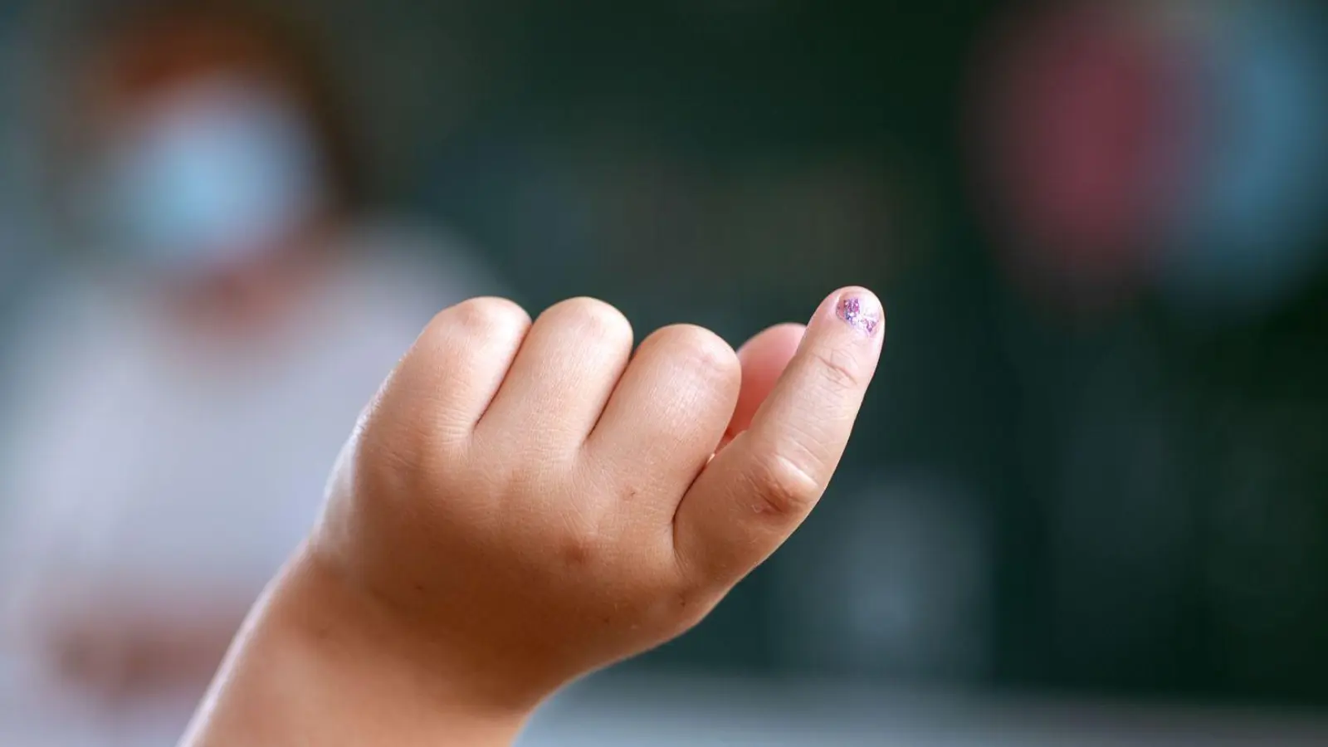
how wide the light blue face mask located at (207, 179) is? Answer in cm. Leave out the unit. 14.0
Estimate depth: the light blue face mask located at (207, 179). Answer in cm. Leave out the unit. 105.3
